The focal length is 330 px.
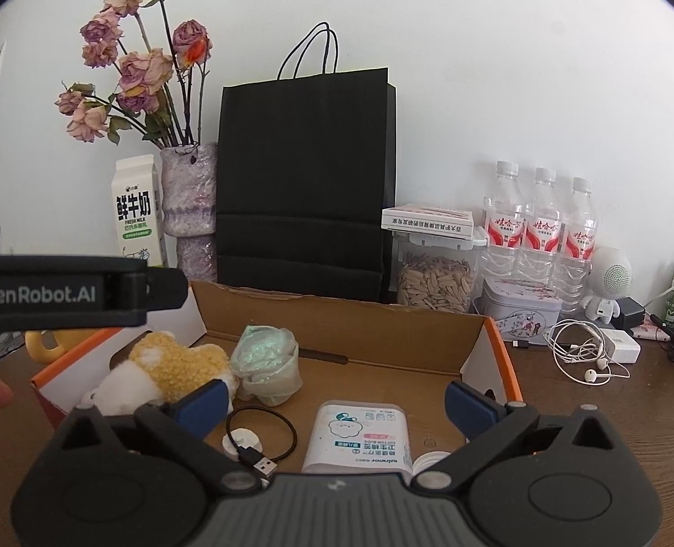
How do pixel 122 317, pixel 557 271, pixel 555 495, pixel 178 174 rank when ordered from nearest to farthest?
pixel 555 495, pixel 122 317, pixel 557 271, pixel 178 174

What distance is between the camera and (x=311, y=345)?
345mm

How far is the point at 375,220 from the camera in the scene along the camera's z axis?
16.14 inches

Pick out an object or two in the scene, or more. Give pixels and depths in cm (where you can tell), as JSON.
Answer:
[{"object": "black USB cable", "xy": [266, 447]}, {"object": "tin", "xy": [521, 313], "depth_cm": 37.0}, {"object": "open cardboard box", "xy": [382, 335], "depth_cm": 32.0}, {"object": "small white cap", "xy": [241, 442], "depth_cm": 21.1}, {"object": "seed jar", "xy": [436, 272], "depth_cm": 40.5}, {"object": "white cotton bud pack", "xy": [360, 438], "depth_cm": 18.2}]

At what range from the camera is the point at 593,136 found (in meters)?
0.381

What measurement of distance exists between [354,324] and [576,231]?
36.0cm

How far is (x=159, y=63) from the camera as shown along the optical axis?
34.4 cm

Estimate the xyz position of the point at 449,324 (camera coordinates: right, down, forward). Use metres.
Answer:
(0.106, 0.046, 0.298)

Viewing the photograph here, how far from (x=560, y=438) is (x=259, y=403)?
0.253 metres

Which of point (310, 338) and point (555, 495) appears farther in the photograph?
point (310, 338)

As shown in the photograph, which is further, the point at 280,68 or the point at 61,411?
the point at 280,68

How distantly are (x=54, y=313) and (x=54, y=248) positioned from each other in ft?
3.819

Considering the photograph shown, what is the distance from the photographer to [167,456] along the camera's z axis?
6.1cm

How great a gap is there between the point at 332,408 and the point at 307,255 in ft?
0.900

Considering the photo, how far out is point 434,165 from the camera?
0.477 m

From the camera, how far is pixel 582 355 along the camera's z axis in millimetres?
332

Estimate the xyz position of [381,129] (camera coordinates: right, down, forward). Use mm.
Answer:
(53, -173, 371)

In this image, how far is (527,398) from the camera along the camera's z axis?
275 millimetres
